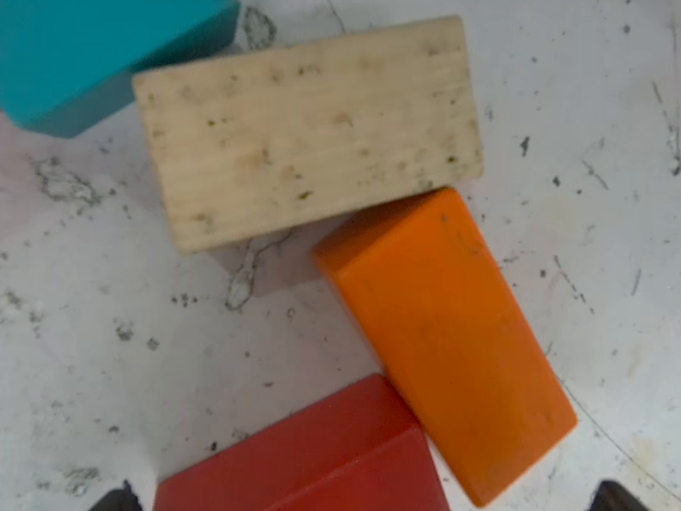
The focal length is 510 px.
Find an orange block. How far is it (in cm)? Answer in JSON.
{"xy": [407, 261], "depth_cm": 9.7}
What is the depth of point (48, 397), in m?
0.109
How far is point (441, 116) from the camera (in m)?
0.096
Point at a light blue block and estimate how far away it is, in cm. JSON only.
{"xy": [57, 19], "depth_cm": 7.7}
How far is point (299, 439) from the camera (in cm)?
11.4
